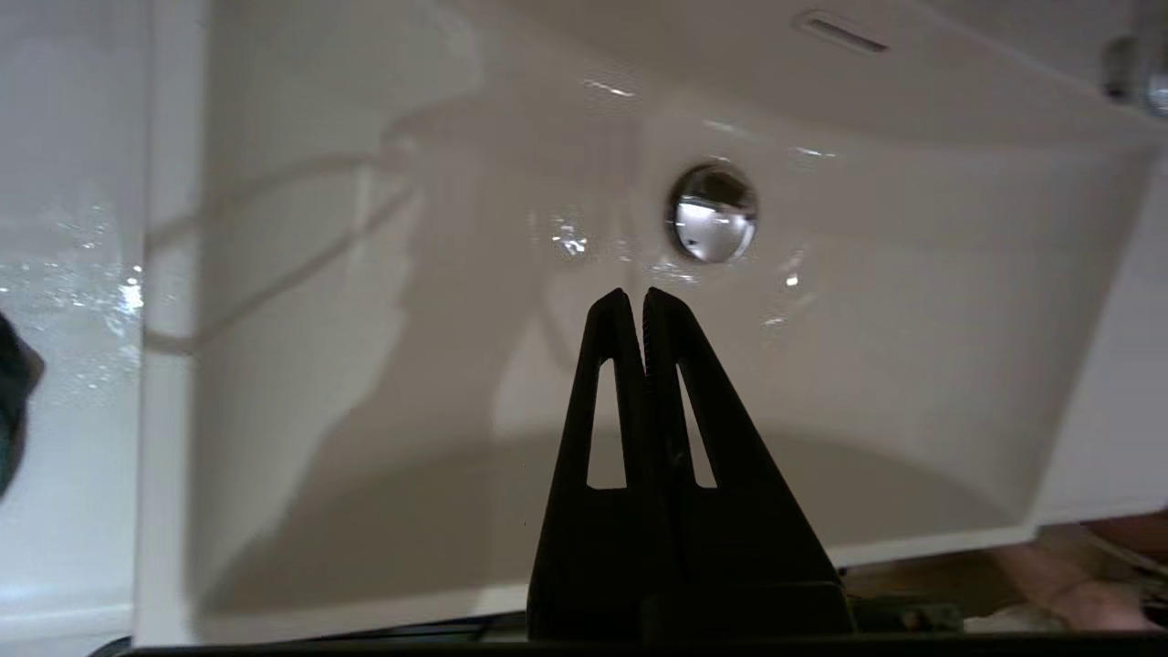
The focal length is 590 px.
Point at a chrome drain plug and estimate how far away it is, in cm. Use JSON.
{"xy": [713, 211], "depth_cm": 38.9}
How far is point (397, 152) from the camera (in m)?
0.30
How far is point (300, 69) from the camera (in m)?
0.26
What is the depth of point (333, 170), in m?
0.28
